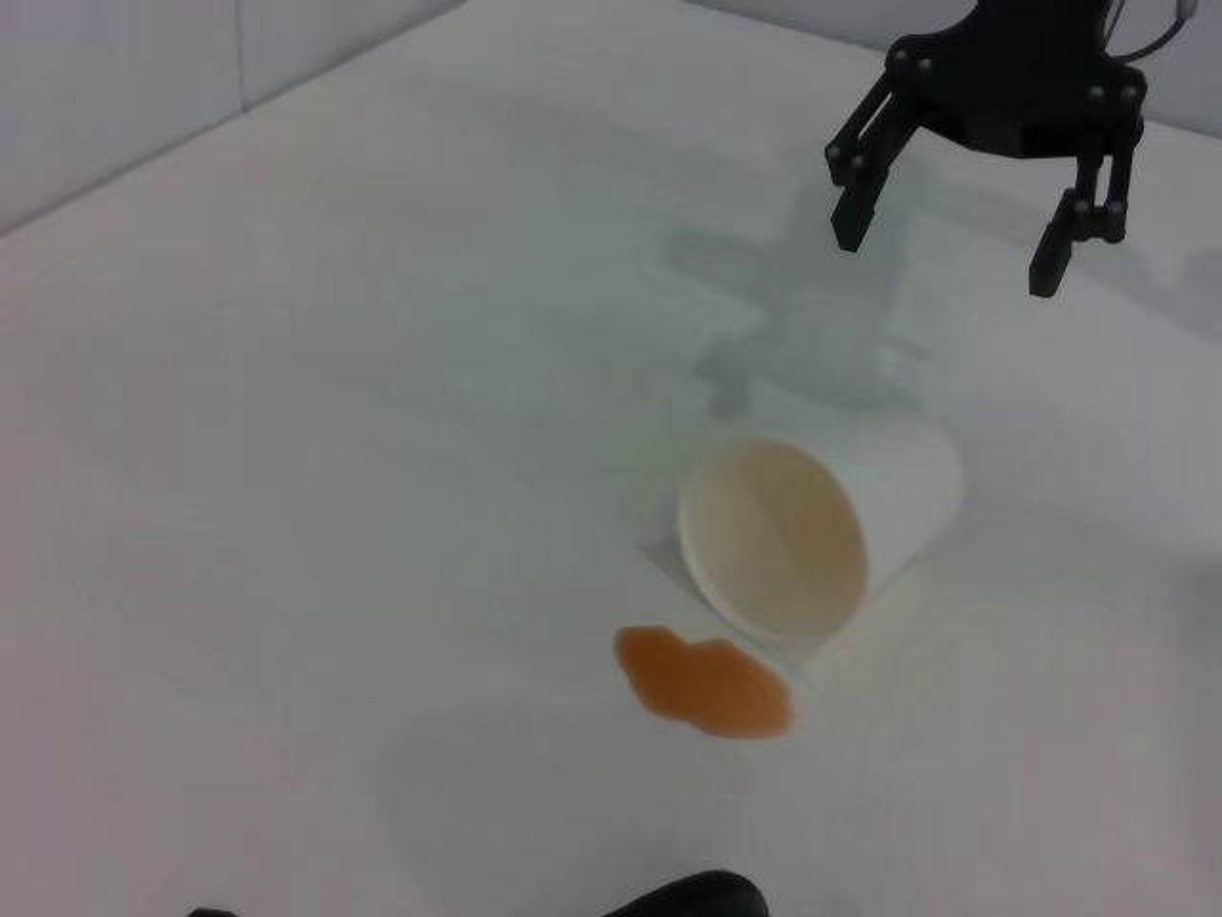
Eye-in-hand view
Measured point to point, the paper cup at x=804, y=520 and the stain at x=711, y=686 are 63 millimeters apart.
The real-world length of the stain at x=711, y=686 comes to approximately 54 millimeters.
